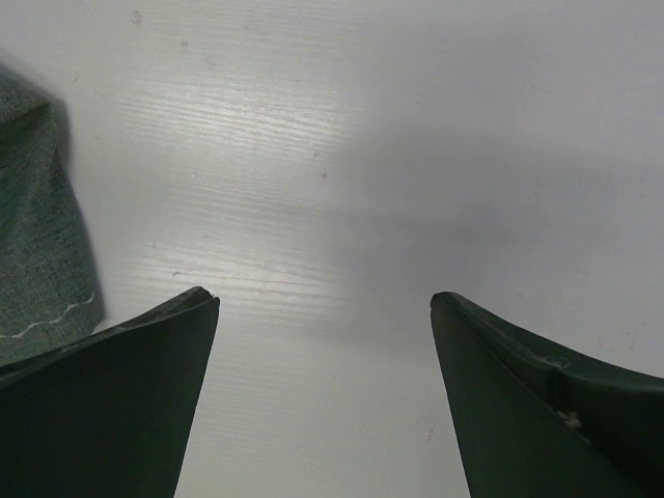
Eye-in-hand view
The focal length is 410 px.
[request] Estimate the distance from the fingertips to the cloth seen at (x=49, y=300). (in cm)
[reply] 19.6 cm
